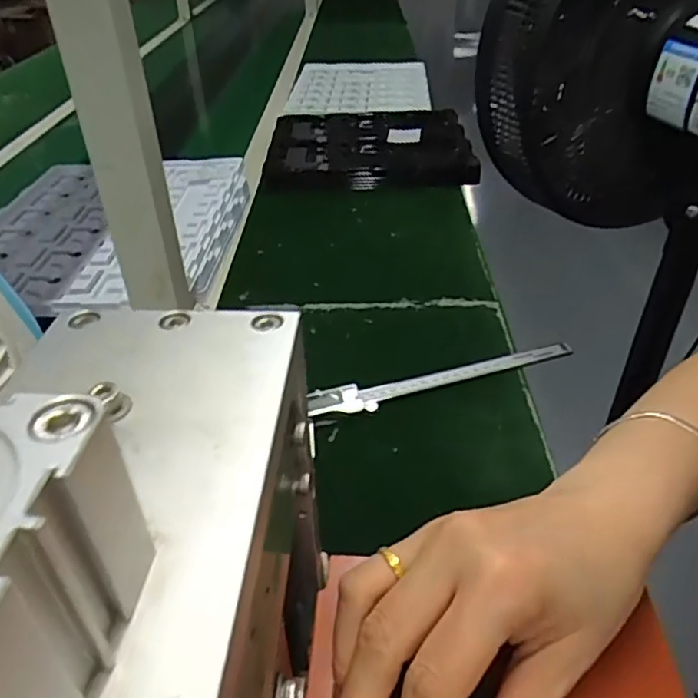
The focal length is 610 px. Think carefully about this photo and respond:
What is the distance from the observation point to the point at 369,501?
47.5cm

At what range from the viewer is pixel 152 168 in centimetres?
45.4

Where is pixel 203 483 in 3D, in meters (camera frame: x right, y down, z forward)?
(-0.034, 0.031, 0.142)

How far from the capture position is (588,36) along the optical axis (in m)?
0.535

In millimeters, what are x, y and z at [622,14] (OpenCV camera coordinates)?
(240, -294, 539)

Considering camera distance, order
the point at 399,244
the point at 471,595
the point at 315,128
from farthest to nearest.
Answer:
the point at 315,128 > the point at 399,244 > the point at 471,595

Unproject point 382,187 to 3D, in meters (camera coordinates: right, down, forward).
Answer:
(0.049, -0.232, 0.880)

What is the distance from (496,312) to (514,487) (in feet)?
0.696

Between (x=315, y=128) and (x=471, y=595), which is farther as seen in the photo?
(x=315, y=128)

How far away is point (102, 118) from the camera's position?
429 mm

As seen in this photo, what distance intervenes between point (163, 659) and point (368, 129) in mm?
1020

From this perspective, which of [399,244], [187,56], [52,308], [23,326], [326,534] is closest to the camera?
[23,326]

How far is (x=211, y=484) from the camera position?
142mm

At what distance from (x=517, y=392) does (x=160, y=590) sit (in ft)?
1.464

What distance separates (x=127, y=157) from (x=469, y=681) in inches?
15.83

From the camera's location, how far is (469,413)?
20.32 inches

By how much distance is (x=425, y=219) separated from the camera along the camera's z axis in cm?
79.9

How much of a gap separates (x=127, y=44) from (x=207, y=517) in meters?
0.379

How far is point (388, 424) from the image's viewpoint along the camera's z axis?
19.72 inches

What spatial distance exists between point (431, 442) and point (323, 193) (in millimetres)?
496

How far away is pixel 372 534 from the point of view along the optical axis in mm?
468

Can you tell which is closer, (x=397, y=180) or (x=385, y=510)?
(x=385, y=510)

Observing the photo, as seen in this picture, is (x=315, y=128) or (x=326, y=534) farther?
(x=315, y=128)
